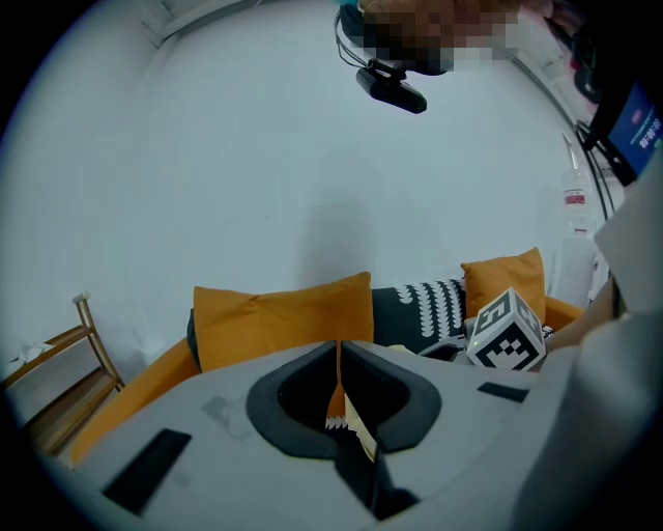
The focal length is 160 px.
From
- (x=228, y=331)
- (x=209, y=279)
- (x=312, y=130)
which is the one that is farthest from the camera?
(x=209, y=279)

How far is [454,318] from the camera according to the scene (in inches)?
17.73

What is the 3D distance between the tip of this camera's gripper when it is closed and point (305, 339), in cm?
25.2

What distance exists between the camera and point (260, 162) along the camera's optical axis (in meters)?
0.43

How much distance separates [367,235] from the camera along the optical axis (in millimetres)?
491

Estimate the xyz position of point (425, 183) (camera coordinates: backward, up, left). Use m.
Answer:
(-0.468, 0.288, -0.322)

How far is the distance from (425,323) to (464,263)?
23.2 cm

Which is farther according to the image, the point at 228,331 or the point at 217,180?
the point at 217,180

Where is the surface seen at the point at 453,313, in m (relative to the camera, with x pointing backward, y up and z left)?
(-0.454, -0.171, -0.416)

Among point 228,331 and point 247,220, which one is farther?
point 247,220

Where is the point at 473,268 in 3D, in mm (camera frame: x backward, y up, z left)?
(-400, -11, -447)

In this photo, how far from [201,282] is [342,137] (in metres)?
0.72

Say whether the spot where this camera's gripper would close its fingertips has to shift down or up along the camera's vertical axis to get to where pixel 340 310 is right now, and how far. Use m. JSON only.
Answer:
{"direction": "down", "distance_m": 0.049}

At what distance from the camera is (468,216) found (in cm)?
49.4

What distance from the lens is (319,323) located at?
33.3 centimetres

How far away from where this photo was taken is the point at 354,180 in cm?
46.0

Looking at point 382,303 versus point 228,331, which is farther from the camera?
point 382,303

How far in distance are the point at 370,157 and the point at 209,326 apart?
26.74 inches

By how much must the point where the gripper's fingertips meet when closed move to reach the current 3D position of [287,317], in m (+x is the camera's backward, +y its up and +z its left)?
(-0.227, -0.067, 0.113)

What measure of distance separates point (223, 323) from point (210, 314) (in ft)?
0.14

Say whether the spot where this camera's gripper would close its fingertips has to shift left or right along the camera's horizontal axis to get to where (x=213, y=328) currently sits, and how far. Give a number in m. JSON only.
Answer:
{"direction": "left", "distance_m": 0.306}

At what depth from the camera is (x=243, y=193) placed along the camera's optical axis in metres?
0.44

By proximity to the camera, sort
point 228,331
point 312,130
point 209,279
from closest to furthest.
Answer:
point 228,331, point 312,130, point 209,279

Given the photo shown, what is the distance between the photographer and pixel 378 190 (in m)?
0.47

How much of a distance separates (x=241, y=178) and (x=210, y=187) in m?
0.12

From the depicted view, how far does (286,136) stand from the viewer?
0.42 m

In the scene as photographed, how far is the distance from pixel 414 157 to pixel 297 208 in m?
0.45
